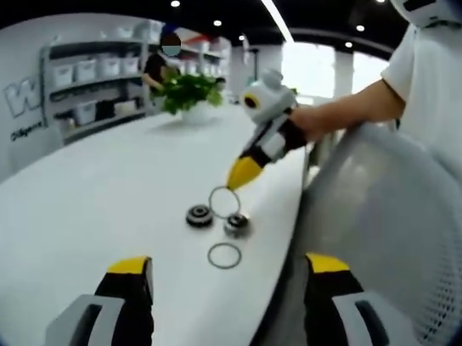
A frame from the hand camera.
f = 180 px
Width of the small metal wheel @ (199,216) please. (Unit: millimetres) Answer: 41
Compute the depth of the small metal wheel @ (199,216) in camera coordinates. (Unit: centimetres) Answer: 27.5
